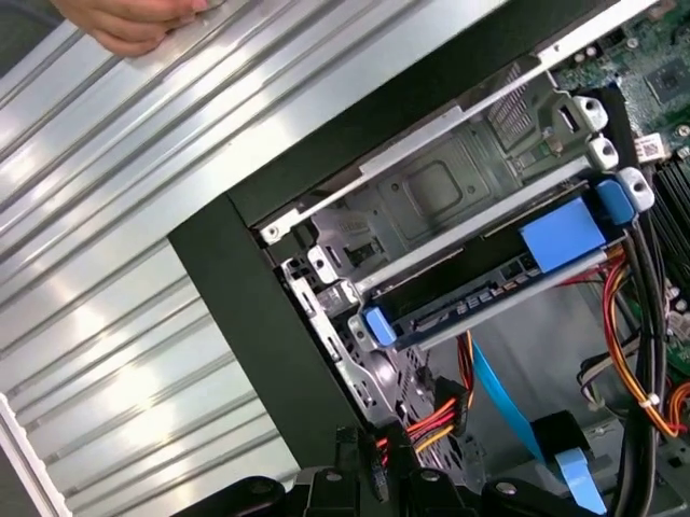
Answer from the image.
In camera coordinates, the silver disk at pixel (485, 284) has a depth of 0.181 meters.
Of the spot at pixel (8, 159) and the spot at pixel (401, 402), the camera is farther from the spot at pixel (8, 159).
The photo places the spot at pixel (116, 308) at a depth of 0.401 meters.
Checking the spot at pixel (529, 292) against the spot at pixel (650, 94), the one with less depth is the spot at pixel (529, 292).
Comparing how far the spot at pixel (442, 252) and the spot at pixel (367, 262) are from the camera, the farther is the spot at pixel (367, 262).
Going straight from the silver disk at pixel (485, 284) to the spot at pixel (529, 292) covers 0.020 meters.
